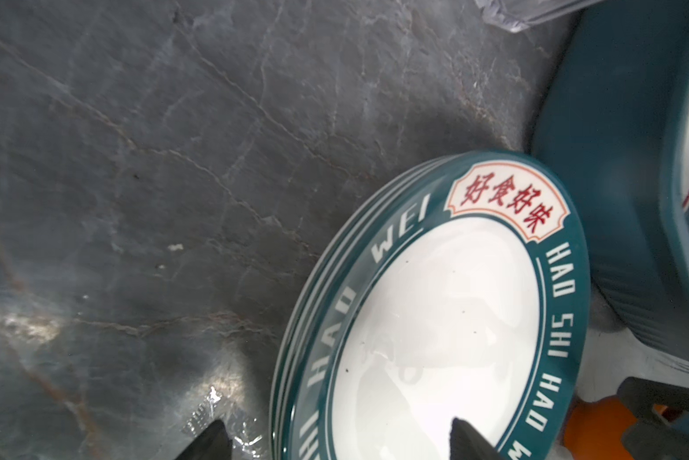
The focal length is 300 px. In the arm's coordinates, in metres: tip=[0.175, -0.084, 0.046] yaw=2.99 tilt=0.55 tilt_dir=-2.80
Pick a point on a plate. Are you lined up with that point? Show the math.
Plate: at (442, 330)
Going straight down, the gripper lands at: (318, 406)
Offset right in the image ≈ 0.080 m
Offset up in the image ≈ 0.003 m
Image right, in the arm's axes = (cos(yaw), sin(yaw)) = (cos(2.99), sin(2.99)) = (-0.989, 0.151)
Image up, in the arm's axes = (-sin(yaw), cos(yaw)) = (-0.151, -0.989)
Move = offset right * image right + offset up * image up = 0.080 * (-0.989, 0.151) + 0.003 * (-0.151, -0.989) = (-0.080, 0.009) m
New position = tip + move = (0.175, -0.084) + (-0.080, 0.009) = (0.095, -0.075) m
Length of the move = sqrt((-0.080)^2 + 0.009^2) = 0.081 m
Lined up (within 0.02 m)? 0.081 >= 0.02, so no
